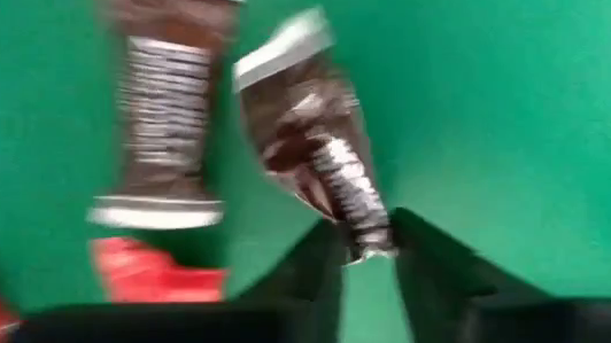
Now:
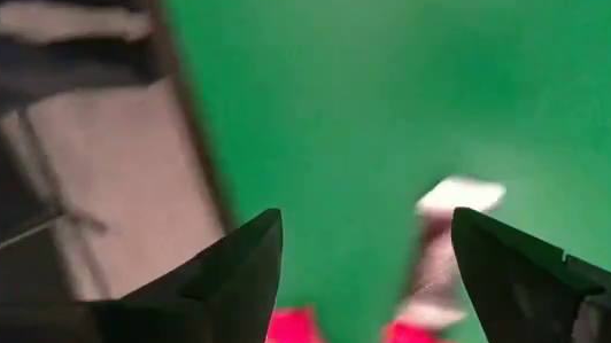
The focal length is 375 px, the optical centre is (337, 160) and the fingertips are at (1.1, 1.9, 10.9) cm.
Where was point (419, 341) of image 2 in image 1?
[159, 261]
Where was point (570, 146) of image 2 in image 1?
out of view
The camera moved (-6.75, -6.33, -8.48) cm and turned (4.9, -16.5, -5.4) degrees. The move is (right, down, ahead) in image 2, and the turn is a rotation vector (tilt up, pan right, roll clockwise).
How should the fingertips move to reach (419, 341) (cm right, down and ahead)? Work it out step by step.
In image 1: (159, 261)
Lens distortion: small
Corrected for the turn = (159, 261) rotated by (-4.9, 16.5, 5.4) degrees = (266, 274)
Parallax in x = 266 - 419 = -153 px
Pixels from centre = 266 - 337 = -71 px
Depth = (focal length · move right - pixels from centre · move ahead) / parallax = (375 · (-6.75) - (-71) · (-8.48)) / (-153) = (-2531.25 - 602.08) / (-153) = -3133.33 / (-153) = 20.5 cm
Right of the camera = (x - centre x) · depth / focal length = (419 - 337) · 20.5 / 375 = 4.5 cm
Down from the camera = (y - centre y) · depth / focal length = (341 - 160) · 20.5 / 375 = 9.9 cm
From the fingertips = (right, down, depth) - fingertips = (4.5, 9.9, 20.5) - (1.1, 1.9, 10.9) = (3.4, 8.0, 9.6) cm
Between the fingers? no
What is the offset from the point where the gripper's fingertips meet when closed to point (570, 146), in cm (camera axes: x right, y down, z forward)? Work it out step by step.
In image 1: out of view, so can't triangulate
Estimated depth ≈ 16.8 cm
Right of the camera = (x - centre x) · depth / focal length = (570 - 337) · 16.8 / 375 = 10.4 cm
Down from the camera = (y - centre y) · depth / focal length = (146 - 160) · 16.8 / 375 = -0.6 cm
From the fingertips = (right, down, depth) - fingertips = (10.4, -0.6, 16.8) - (1.1, 1.9, 10.9) = (9.3, -2.5, 5.9) cm
Between the fingers? no
